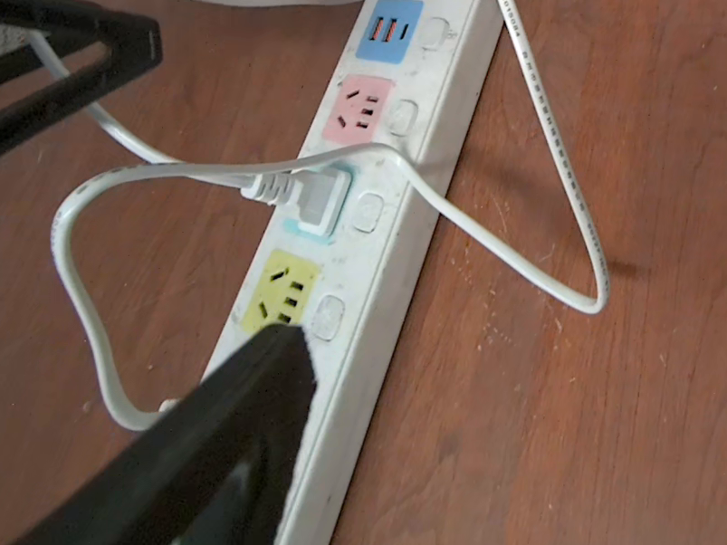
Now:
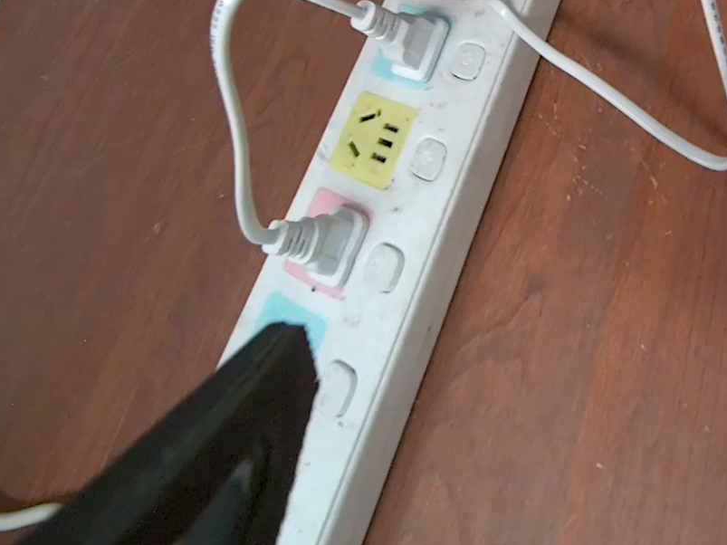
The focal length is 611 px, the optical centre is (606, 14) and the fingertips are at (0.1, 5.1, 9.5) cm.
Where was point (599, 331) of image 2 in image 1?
[509, 493]
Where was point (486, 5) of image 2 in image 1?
[383, 156]
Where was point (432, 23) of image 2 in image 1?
[333, 177]
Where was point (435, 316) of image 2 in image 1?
[336, 486]
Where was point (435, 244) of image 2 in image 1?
[331, 408]
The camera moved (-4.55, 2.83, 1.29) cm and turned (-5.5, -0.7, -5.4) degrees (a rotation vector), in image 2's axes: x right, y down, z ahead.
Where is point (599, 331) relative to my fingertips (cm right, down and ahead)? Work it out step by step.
Same point in image 1: (509, 493)
Lens distortion: small
With the camera's turn undone = (509, 493) rotated by (5.5, 0.7, 5.4) degrees = (484, 394)
Disparity in x = 484 - 599 = -115 px
Pixels from centre = 484 - 606 = -122 px
Depth = (focal length * move right - pixels from centre * move ahead) / disparity = (611 * (-4.55) - (-122) * 1.29) / (-115) = (-2780.05 - (-157.38)) / (-115) = -2622.67 / (-115) = 22.8 cm
Right of the camera ≈ -0.2 cm
Down from the camera ≈ 11.1 cm
Offset = (right, down, depth) - fingertips = (-0.2, 11.1, 22.8) - (0.1, 5.1, 9.5) = (-0.3, 6.0, 13.3) cm
Is that point where the fingertips would close? no
